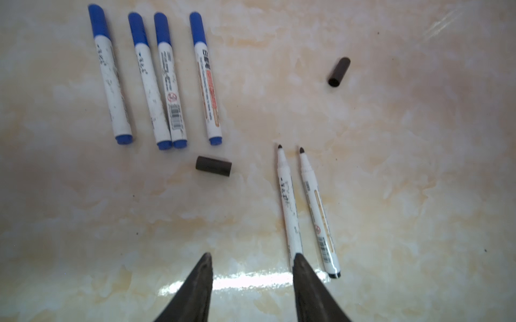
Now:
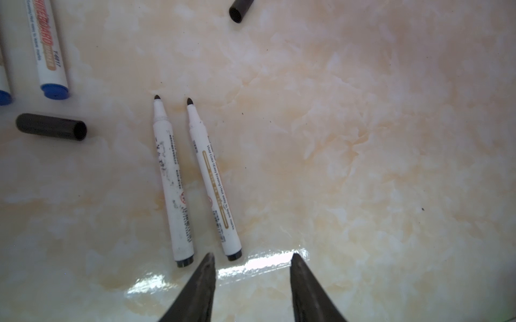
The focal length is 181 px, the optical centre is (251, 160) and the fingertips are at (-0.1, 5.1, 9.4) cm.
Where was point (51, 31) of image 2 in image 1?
[215, 98]
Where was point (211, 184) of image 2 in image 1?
[321, 216]
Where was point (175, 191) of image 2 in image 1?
[296, 220]
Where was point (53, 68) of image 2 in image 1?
[218, 125]
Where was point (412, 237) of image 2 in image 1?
[476, 275]
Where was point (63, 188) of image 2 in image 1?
[215, 210]
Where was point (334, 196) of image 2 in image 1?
[408, 232]
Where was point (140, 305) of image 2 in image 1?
[263, 305]
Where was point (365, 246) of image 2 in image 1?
[435, 278]
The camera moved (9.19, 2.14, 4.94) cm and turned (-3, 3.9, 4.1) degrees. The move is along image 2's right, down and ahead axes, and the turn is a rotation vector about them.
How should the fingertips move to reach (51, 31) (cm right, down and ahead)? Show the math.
Match in image 1: (215, 98)
Lens distortion: small
Corrected for the turn = (215, 98) rotated by (3, -3.9, -4.1) degrees = (196, 89)
Parallax in x = 196 - 51 = 145 px
Pixels from centre = 196 - 251 = -55 px
Depth = (focal length * move right - pixels from centre * move ahead) / parallax = (181 * 9.19 - (-55) * 4.94) / 145 = (1663.39 - (-271.7)) / 145 = 1935.09 / 145 = 13.3 cm
Right of the camera ~ -14.8 cm
Down from the camera ~ -8.9 cm
Offset = (right, down, depth) - fingertips = (-14.8, -8.9, 13.3) - (-0.1, 5.1, 9.4) = (-14.7, -14.0, 3.9) cm
Would the fingertips close on that exact spot? no
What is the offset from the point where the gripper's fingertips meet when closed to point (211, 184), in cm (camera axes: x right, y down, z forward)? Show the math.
Match in image 1: (321, 216)
Lens distortion: small
Corrected for the turn = (321, 216) rotated by (3, -3.9, -4.1) degrees = (310, 200)
Parallax in x = 310 - 211 = 99 px
Pixels from centre = 310 - 251 = 59 px
Depth = (focal length * move right - pixels from centre * move ahead) / parallax = (181 * 9.19 - 59 * 4.94) / 99 = (1663.39 - 291.46) / 99 = 1371.93 / 99 = 13.9 cm
Right of the camera = (x - centre x) * depth / focal length = (211 - 251) * 13.9 / 181 = -3.1 cm
Down from the camera = (y - centre y) * depth / focal length = (184 - 160) * 13.9 / 181 = 1.8 cm
Offset = (right, down, depth) - fingertips = (-3.1, 1.8, 13.9) - (-0.1, 5.1, 9.4) = (-3.0, -3.3, 4.5) cm
Would the fingertips close on that exact spot? no
